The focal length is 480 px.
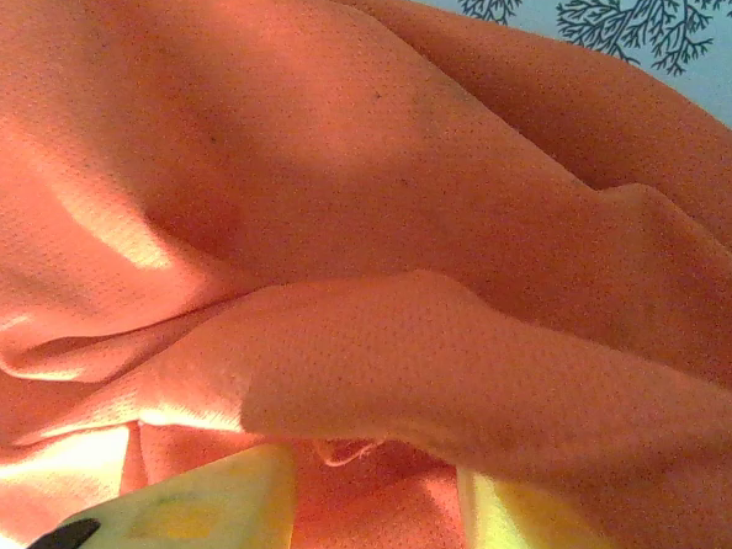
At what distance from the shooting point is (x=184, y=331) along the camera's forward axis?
10.7 centimetres

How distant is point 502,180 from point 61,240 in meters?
0.096

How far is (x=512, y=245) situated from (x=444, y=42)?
4.7cm

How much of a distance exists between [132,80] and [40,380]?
0.078 m

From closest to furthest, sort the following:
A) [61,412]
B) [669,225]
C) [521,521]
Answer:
[521,521] < [669,225] < [61,412]

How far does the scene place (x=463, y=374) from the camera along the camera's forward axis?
0.072 meters

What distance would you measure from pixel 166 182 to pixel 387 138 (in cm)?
4.8

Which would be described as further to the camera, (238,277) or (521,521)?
(238,277)

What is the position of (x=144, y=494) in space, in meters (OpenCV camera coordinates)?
(-0.033, 0.032, 0.070)

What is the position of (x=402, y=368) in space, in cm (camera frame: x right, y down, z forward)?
(0.6, 1.5, 7.5)

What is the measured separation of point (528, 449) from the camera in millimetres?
67

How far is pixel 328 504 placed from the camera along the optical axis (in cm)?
10.4

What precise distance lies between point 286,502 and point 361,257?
0.173 ft

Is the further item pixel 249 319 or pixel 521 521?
pixel 249 319

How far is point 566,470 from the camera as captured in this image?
0.065 metres

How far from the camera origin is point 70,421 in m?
0.118

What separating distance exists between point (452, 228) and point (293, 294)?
37 mm

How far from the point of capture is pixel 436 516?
0.323 feet

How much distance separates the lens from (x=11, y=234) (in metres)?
0.107

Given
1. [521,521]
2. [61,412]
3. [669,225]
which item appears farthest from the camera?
[61,412]

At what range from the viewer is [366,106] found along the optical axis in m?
0.100

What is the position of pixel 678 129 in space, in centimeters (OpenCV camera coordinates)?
(6.5, -3.0, 9.9)

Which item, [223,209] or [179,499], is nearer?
[179,499]
